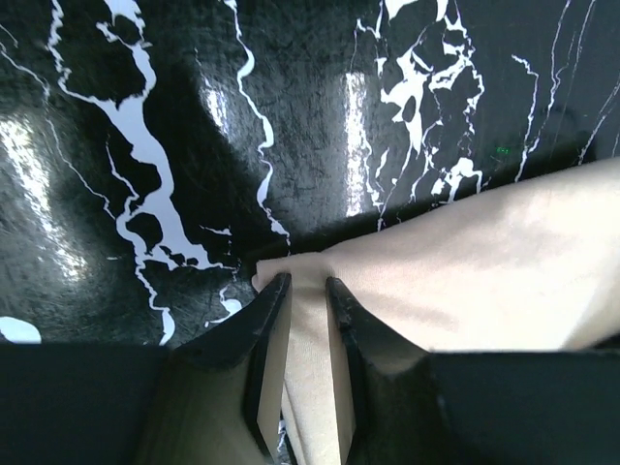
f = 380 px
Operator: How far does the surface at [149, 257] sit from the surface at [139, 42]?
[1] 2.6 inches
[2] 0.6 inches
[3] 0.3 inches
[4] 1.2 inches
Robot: 1
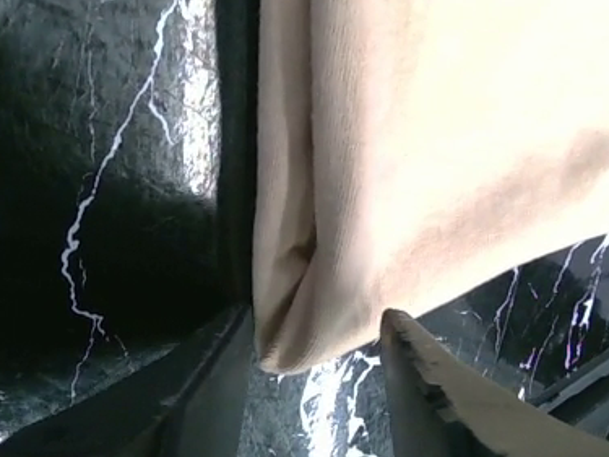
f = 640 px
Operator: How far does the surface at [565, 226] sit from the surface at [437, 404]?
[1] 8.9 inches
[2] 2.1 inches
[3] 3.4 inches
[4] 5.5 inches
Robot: 4
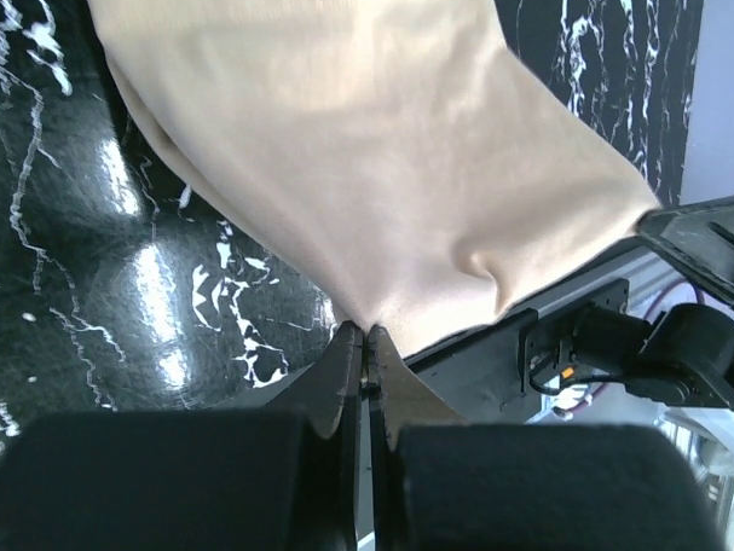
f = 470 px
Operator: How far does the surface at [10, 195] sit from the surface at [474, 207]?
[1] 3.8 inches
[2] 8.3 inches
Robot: 2
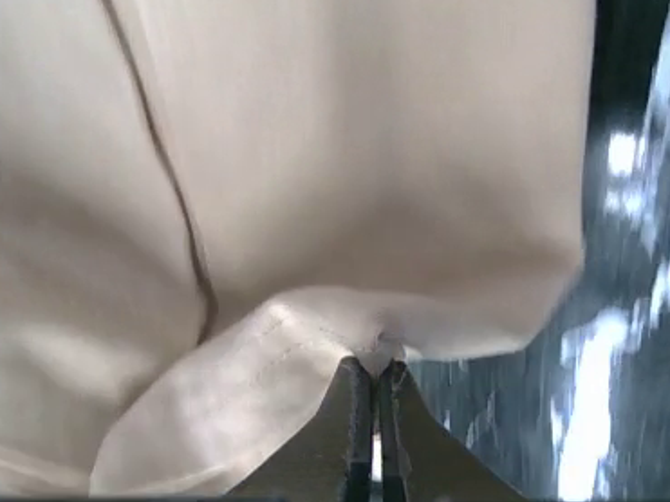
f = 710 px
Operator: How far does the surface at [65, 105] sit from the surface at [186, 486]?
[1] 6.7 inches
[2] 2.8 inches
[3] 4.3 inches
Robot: 3
